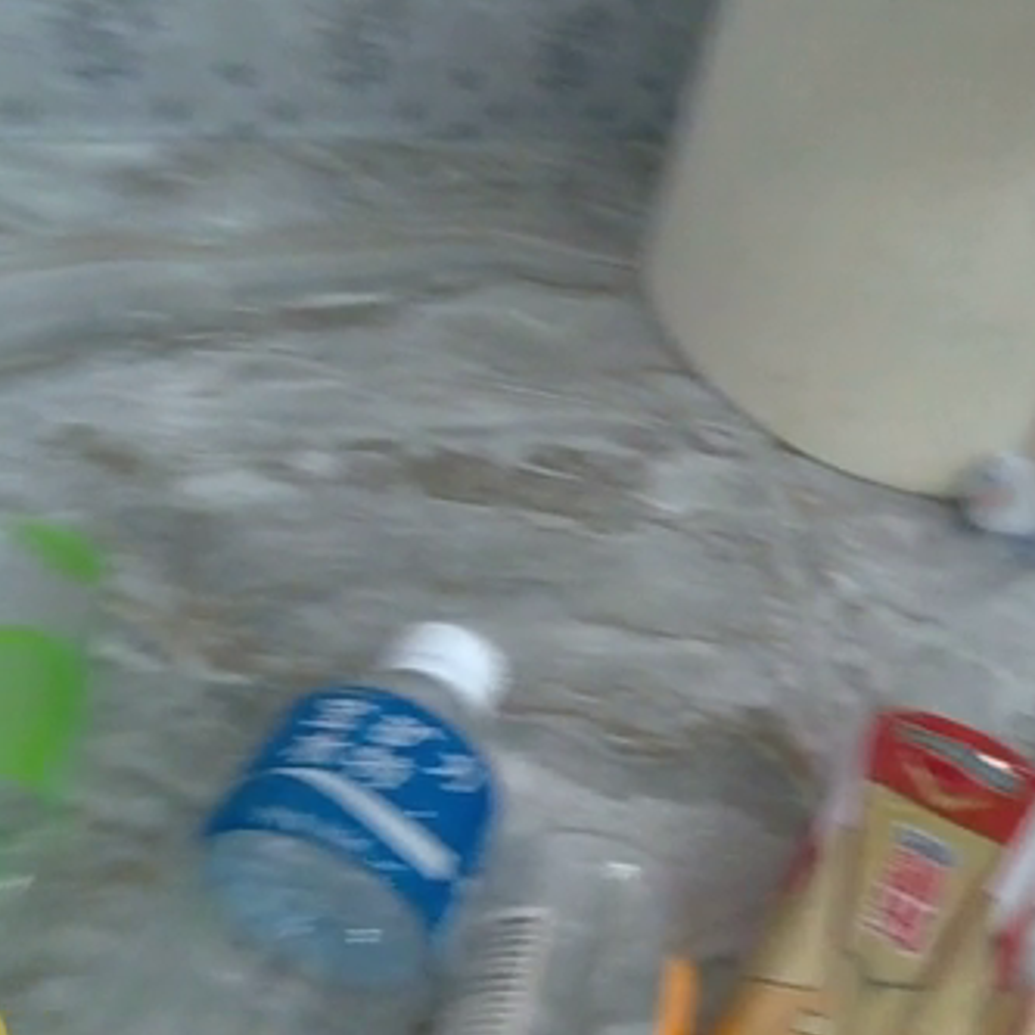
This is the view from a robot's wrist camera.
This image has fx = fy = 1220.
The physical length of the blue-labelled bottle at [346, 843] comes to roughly 96 millimeters.
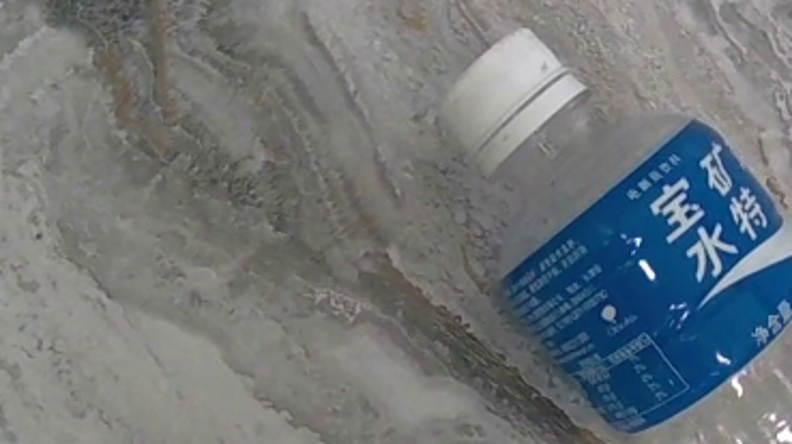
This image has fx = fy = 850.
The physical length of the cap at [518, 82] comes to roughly 30 millimeters.
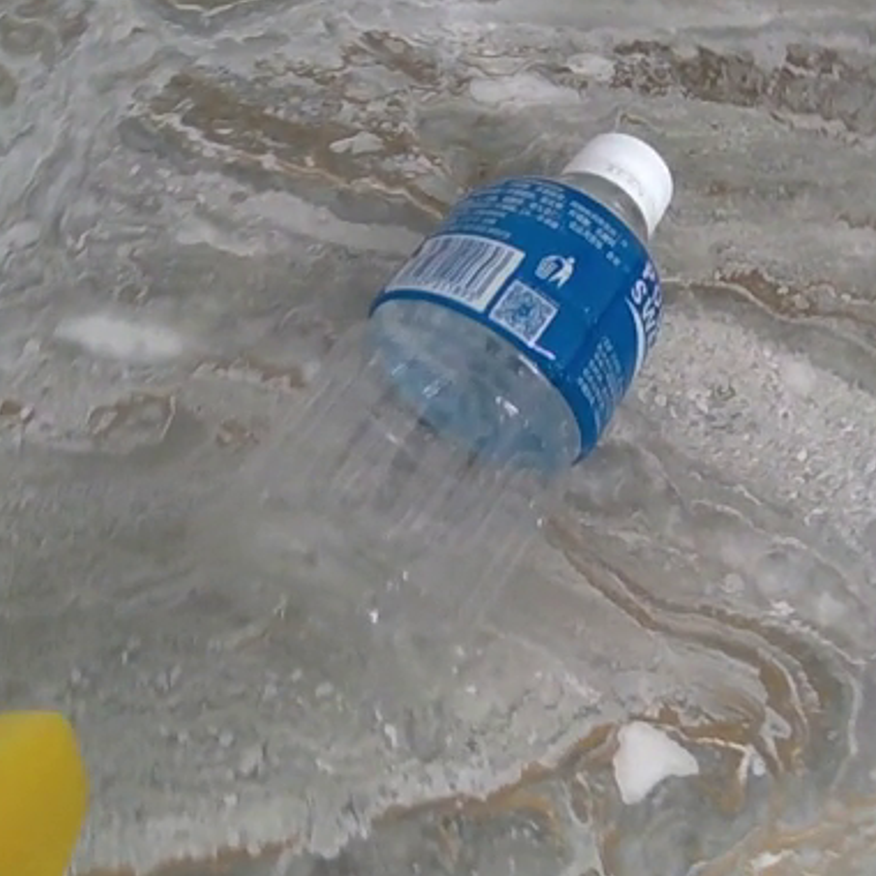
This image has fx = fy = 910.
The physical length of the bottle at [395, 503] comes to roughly 156 millimeters.
